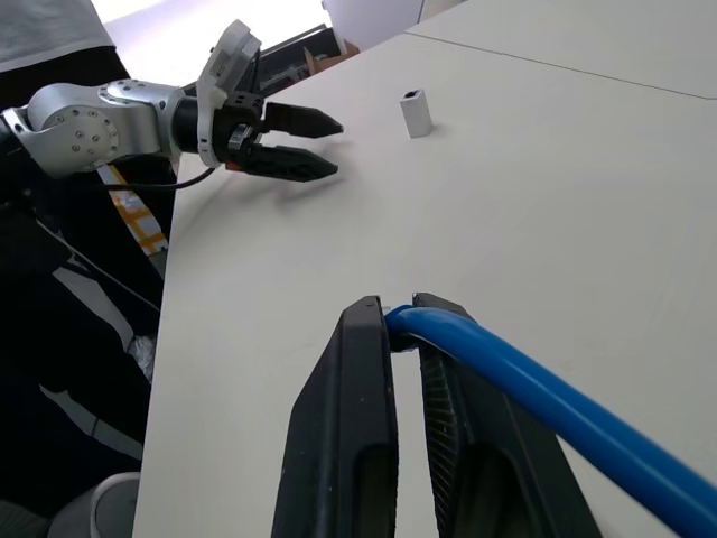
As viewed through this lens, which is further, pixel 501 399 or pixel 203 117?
pixel 203 117

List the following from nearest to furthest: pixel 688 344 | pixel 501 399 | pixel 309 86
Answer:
pixel 501 399, pixel 688 344, pixel 309 86

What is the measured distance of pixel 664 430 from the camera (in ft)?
0.480

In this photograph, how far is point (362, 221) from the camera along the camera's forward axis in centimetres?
30.2

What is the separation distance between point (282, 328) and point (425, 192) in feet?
0.431

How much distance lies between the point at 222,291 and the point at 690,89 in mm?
326

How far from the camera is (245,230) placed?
0.355 m

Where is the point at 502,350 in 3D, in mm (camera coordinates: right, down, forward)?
(21, 11, 62)

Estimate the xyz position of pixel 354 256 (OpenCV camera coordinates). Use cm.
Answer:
(0.1, -0.9, 27.6)

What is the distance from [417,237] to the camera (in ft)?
0.869

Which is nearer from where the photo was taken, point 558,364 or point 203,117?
point 558,364

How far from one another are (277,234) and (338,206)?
5.1 cm

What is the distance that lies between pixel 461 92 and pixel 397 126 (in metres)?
0.063

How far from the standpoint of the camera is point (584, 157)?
0.260 metres

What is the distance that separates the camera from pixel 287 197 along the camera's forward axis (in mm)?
369

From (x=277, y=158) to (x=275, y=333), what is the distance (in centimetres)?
16.7

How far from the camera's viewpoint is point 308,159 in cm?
35.8

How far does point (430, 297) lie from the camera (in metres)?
0.093

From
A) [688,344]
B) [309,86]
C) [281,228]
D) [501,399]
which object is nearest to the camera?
[501,399]

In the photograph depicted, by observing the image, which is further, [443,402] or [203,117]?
[203,117]

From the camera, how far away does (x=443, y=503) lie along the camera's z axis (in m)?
0.068

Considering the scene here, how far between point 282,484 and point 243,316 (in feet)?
0.725

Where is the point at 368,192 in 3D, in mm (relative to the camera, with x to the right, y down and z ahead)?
(11, -58, 327)
